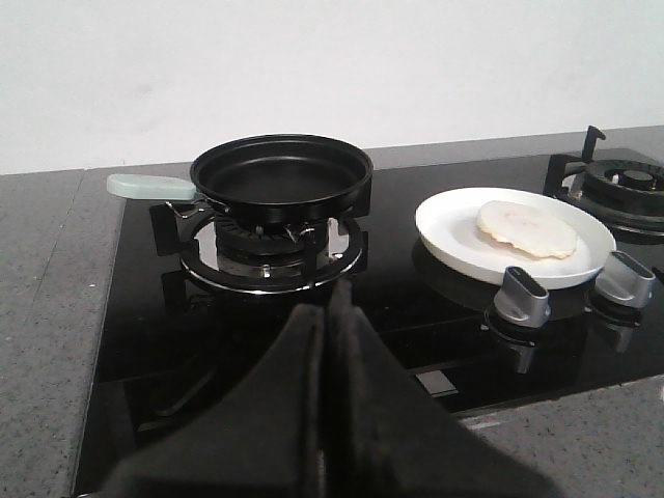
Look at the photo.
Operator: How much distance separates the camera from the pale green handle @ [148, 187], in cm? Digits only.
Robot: 37.2
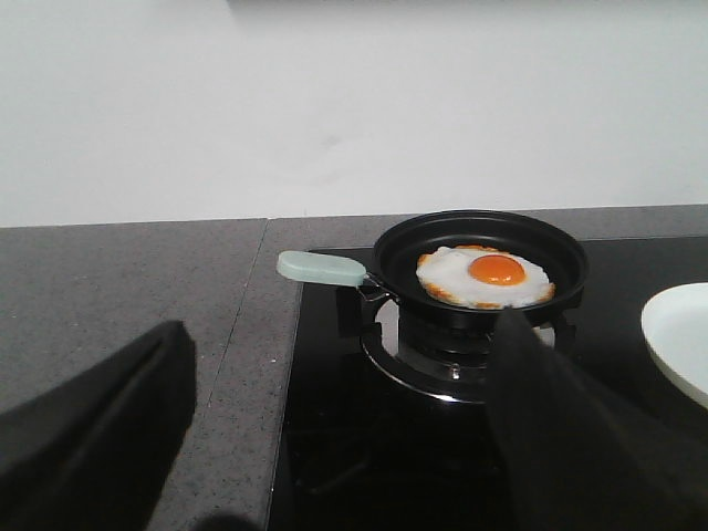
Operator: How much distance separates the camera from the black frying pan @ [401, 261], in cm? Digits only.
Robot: 46.5
